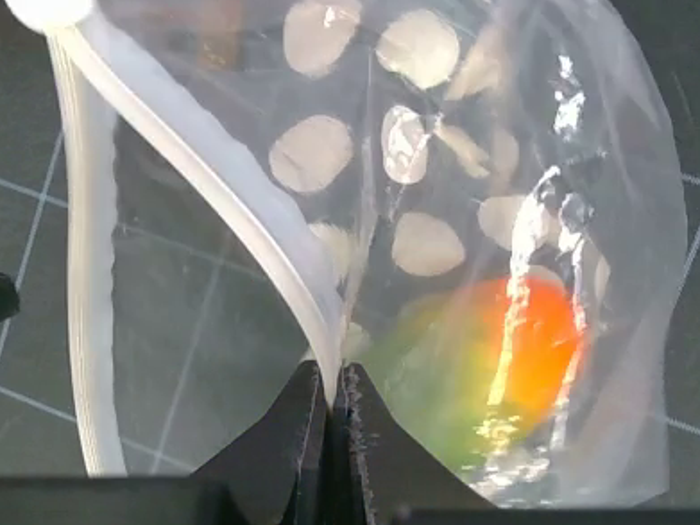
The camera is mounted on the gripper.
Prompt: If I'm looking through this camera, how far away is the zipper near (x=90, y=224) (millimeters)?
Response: 360

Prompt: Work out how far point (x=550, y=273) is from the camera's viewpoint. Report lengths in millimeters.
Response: 323

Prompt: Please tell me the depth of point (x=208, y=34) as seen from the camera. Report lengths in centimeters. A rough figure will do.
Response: 34

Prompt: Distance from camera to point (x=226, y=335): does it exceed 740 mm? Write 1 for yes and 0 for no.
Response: 0

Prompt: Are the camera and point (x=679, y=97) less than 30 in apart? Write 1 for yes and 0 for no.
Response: 1

